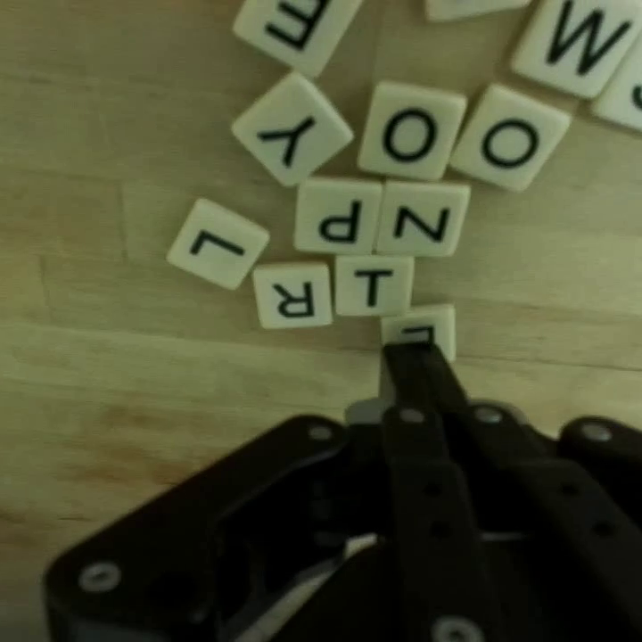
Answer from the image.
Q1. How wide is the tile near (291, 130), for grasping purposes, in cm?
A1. 1.9 centimetres

